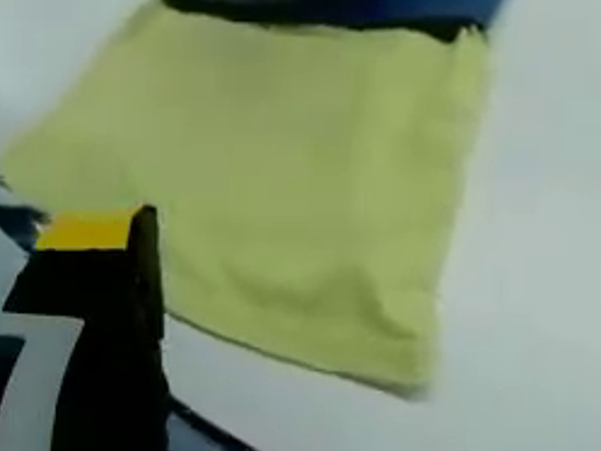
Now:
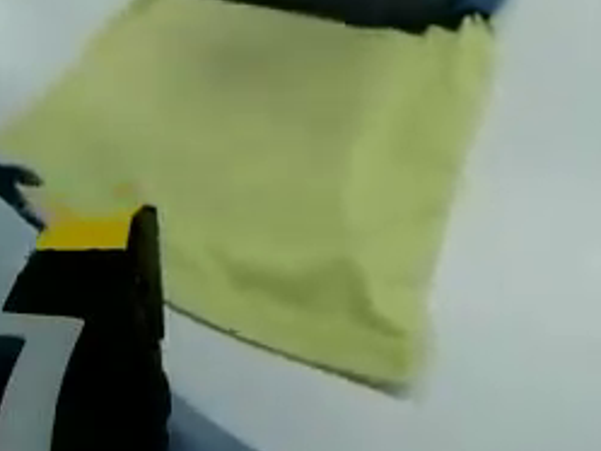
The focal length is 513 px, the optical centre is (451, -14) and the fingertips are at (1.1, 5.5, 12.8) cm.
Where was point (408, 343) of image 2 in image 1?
[418, 345]
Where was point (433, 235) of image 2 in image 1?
[439, 241]
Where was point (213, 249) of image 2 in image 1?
[221, 263]
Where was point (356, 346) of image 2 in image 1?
[366, 351]
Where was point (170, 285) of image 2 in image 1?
[172, 291]
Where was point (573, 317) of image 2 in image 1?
[577, 316]
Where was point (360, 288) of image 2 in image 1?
[370, 293]
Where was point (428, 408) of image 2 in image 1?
[437, 410]
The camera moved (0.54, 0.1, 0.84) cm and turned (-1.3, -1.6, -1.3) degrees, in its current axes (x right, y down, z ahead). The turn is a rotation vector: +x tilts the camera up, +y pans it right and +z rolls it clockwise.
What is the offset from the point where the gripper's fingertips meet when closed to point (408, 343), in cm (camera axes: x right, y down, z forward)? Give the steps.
Match in image 1: (418, 345)
Lens distortion: large, but it has little effect on this depth
Without the rotation = (418, 345) rotated by (1.3, 1.6, 1.3) degrees = (425, 327)
Parallax in x = 425 - 408 = 17 px
Pixels from centre = 425 - 451 = -26 px
Depth = (focal length * move right - pixels from centre * move ahead) / parallax = (513 * 0.54 - (-26) * 0.84) / 17 = (277.02 - (-21.84)) / 17 = 298.86 / 17 = 17.6 cm
Right of the camera ~ -1.8 cm
Down from the camera ~ 14.9 cm
Offset = (right, down, depth) - fingertips = (-1.8, 14.9, 17.6) - (1.1, 5.5, 12.8) = (-2.9, 9.4, 4.8) cm
Is that point where the fingertips would close? no
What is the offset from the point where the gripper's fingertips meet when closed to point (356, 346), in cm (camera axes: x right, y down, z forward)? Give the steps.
Match in image 1: (366, 351)
Lens distortion: large, but it has little effect on this depth
Without the rotation = (366, 351) rotated by (1.3, 1.6, 1.3) degrees = (374, 330)
Parallax in x = 374 - 356 = 18 px
Pixels from centre = 374 - 451 = -77 px
Depth = (focal length * move right - pixels from centre * move ahead) / parallax = (513 * 0.54 - (-77) * 0.84) / 18 = (277.02 - (-64.68)) / 18 = 341.7 / 18 = 19.0 cm
Right of the camera ~ -4.4 cm
Down from the camera ~ 16.5 cm
Offset = (right, down, depth) - fingertips = (-4.4, 16.5, 19.0) - (1.1, 5.5, 12.8) = (-5.5, 11.0, 6.2) cm
Is that point where the fingertips would close? no
